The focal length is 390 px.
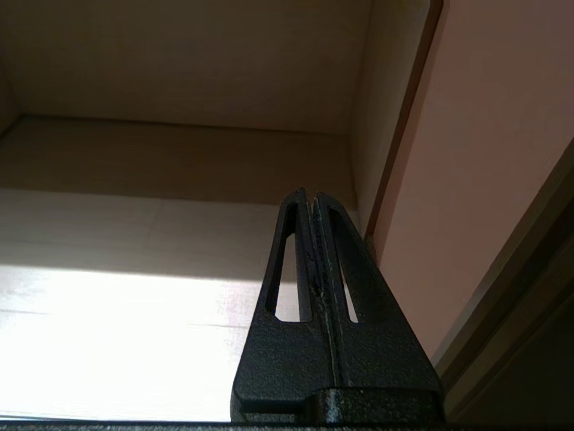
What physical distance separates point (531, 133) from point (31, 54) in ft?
4.601

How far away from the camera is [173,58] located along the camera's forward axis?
3.928 feet

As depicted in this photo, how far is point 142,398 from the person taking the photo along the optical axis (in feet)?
2.311

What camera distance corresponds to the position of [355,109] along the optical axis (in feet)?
3.987

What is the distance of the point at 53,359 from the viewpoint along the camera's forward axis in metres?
0.745

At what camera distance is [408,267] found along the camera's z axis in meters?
0.663

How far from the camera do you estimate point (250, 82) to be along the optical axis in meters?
1.241

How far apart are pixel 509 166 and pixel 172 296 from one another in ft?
2.329

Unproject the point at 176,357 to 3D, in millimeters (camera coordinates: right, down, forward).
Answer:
(-217, 278, 763)

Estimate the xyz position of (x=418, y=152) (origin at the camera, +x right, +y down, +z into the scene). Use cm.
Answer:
(22.1, -10.5, 65.2)

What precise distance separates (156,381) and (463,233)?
23.61 inches

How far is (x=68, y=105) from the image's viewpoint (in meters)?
1.321

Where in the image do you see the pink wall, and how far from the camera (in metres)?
[484, 150], 0.427 metres

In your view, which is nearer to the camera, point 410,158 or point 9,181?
point 410,158

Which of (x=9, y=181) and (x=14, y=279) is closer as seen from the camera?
(x=14, y=279)

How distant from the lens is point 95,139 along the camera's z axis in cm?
126.5

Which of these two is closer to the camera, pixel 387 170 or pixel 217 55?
pixel 387 170

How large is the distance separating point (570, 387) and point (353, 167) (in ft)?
2.717
